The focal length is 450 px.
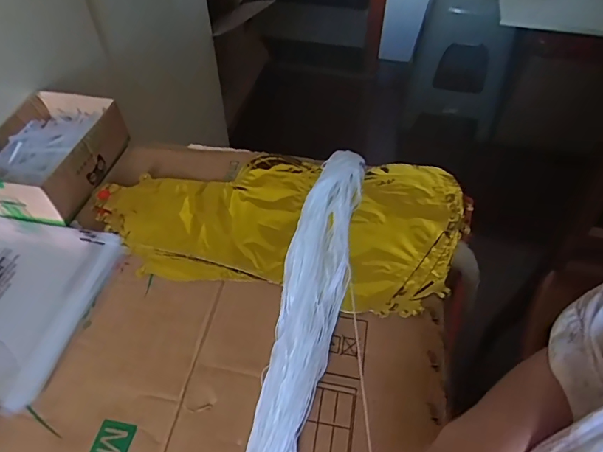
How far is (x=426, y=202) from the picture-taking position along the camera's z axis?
1.963ft

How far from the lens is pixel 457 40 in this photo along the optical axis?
7.655 ft

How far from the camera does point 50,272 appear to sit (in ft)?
1.70

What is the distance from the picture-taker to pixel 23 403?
0.42 m

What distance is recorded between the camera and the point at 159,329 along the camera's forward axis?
1.543 ft

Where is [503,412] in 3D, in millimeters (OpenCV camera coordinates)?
(153, 142, 342)

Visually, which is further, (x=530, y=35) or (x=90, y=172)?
(x=530, y=35)

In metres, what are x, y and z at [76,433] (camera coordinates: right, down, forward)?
(-0.206, 0.190, 0.405)

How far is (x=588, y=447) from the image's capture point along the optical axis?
27.4 centimetres

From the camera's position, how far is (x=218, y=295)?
49.1 centimetres

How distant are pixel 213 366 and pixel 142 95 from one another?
107.4cm

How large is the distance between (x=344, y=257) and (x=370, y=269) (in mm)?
40

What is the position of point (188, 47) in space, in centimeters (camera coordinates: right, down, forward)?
(-32.3, -51.1, 128.3)

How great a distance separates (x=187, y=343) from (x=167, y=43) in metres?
1.04

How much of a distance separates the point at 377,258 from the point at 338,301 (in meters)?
0.08

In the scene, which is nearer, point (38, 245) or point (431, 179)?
point (38, 245)

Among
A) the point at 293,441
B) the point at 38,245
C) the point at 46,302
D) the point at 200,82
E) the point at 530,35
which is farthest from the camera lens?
the point at 530,35

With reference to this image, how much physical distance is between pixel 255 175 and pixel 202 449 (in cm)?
35.5

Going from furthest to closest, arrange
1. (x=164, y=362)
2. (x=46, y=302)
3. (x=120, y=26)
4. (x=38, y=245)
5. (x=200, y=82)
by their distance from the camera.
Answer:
(x=200, y=82)
(x=120, y=26)
(x=38, y=245)
(x=46, y=302)
(x=164, y=362)

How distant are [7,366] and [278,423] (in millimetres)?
280

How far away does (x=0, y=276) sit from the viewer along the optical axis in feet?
1.69

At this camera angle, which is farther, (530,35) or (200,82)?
(530,35)

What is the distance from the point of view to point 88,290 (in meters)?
0.50
